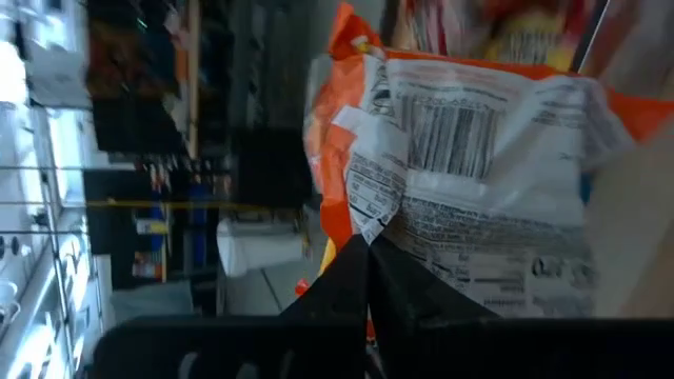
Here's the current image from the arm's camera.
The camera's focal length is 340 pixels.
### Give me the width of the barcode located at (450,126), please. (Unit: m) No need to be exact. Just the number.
0.03

